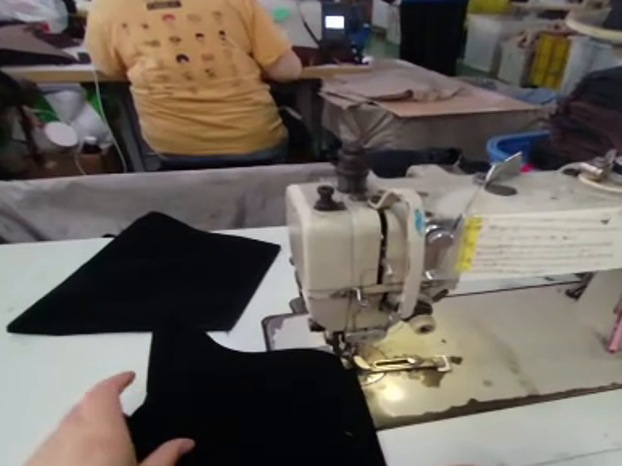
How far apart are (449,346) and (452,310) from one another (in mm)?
70

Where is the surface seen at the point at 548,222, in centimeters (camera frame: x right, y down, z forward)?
(14.8, -0.9, 29.8)

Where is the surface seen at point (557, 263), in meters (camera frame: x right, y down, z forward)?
(0.168, 0.026, 0.321)

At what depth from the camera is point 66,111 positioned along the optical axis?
1728 millimetres

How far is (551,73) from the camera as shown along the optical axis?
4472 mm

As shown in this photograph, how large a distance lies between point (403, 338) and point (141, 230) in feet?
1.202

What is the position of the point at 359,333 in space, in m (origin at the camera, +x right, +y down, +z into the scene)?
(0.038, 0.103, 0.375)

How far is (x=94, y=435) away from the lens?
0.291 meters

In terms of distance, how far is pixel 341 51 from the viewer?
6.285ft

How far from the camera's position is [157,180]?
104.1 centimetres

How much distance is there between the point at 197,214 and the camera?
3.536 feet

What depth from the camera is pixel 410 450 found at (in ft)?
1.121

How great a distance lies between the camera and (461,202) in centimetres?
29.7

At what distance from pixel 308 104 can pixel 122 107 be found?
2.273 ft

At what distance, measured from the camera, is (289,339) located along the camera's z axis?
0.463 meters
